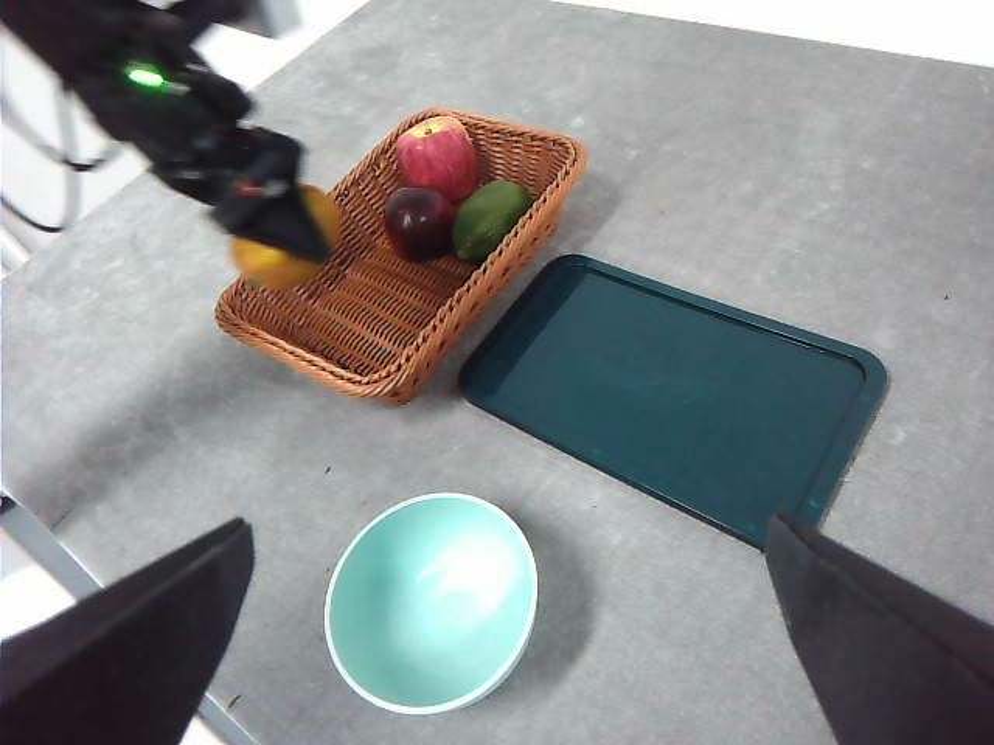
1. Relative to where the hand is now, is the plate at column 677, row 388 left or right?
right
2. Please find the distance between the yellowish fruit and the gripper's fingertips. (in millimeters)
386 millimetres
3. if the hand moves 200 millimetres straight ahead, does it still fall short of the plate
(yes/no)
yes
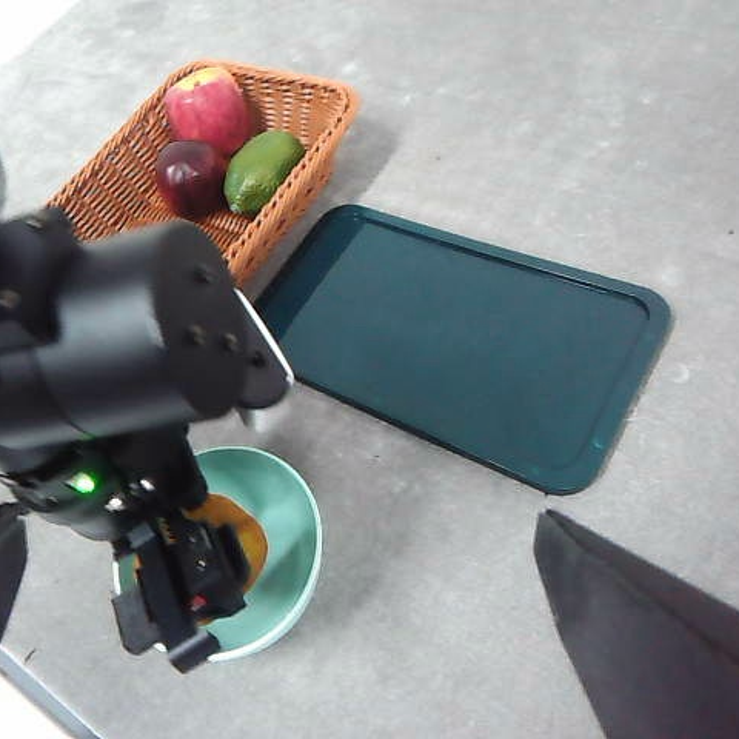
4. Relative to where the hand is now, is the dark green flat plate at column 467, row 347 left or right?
right
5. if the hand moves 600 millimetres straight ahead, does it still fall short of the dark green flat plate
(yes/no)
no
